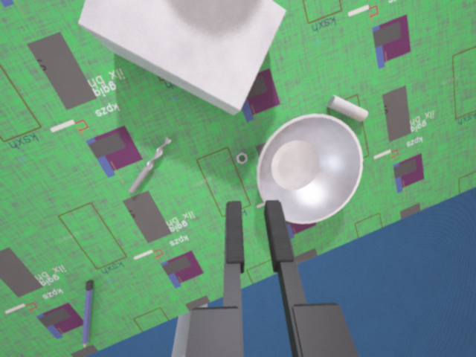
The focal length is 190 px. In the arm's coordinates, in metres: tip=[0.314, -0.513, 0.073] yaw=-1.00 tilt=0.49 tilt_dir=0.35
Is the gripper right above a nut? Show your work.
Nut: at (245, 159)
Where the gripper would land: (229, 165)
Offset right in the picture ~ 0.019 m
Offset up in the picture ~ 0.007 m
Picture right, in the arm's axes = (cos(yaw), sin(yaw)) = (cos(-1.00), sin(-1.00)) = (0.540, -0.841)
Picture up, in the arm's axes = (-sin(yaw), cos(yaw)) = (0.841, 0.540)
Move = offset right * picture right + offset up * picture up = 0.019 * (0.540, -0.841) + 0.007 * (0.841, 0.540) = (0.016, -0.012) m
New position = tip + move = (0.314, -0.513) + (0.016, -0.012) = (0.330, -0.525) m
Distance to move = sqrt(0.016**2 + (-0.012)**2) = 0.02000 m
Lined up (within 0.02 m)? 0.02000 >= 0.02, so no
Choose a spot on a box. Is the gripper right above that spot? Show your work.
Box: at (190, 41)
Where the gripper would land: (229, 165)
Offset right in the picture ~ -0.034 m
Offset up in the picture ~ 0.115 m
Picture right, in the arm's axes = (cos(yaw), sin(yaw)) = (cos(-1.00), sin(-1.00)) = (0.540, -0.841)
Picture up, in the arm's axes = (-sin(yaw), cos(yaw)) = (0.841, 0.540)
Move = offset right * picture right + offset up * picture up = -0.034 * (0.540, -0.841) + 0.115 * (0.841, 0.540) = (0.078, 0.091) m
New position = tip + move = (0.314, -0.513) + (0.078, 0.091) = (0.392, -0.422) m
Distance to move = sqrt(0.078**2 + 0.091**2) = 0.120 m
Lined up (within 0.02 m)? 0.120 >= 0.02, so no
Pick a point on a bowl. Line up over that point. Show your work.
Bowl: at (310, 167)
Where the gripper would land: (229, 165)
Offset right in the picture ~ 0.107 m
Offset up in the picture ~ -0.008 m
Picture right, in the arm's axes = (cos(yaw), sin(yaw)) = (cos(-1.00), sin(-1.00)) = (0.540, -0.841)
Picture up, in the arm's axes = (-sin(yaw), cos(yaw)) = (0.841, 0.540)
Move = offset right * picture right + offset up * picture up = 0.107 * (0.540, -0.841) + (-0.008) * (0.841, 0.540) = (0.051, -0.094) m
New position = tip + move = (0.314, -0.513) + (0.051, -0.094) = (0.365, -0.607) m
Distance to move = sqrt(0.051**2 + (-0.094)**2) = 0.107 m
Lined up before the move (within 0.02 m)? 0.107 >= 0.02, so no
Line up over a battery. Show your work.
Battery: at (346, 108)
Where the gripper would land: (229, 165)
Offset right in the picture ~ 0.144 m
Offset up in the picture ~ 0.065 m
Picture right, in the arm's axes = (cos(yaw), sin(yaw)) = (cos(-1.00), sin(-1.00)) = (0.540, -0.841)
Picture up, in the arm's axes = (-sin(yaw), cos(yaw)) = (0.841, 0.540)
Move = offset right * picture right + offset up * picture up = 0.144 * (0.540, -0.841) + 0.065 * (0.841, 0.540) = (0.132, -0.086) m
New position = tip + move = (0.314, -0.513) + (0.132, -0.086) = (0.446, -0.599) m
Distance to move = sqrt(0.132**2 + (-0.086)**2) = 0.158 m
Lined up before the move (within 0.02 m)? 0.158 >= 0.02, so no
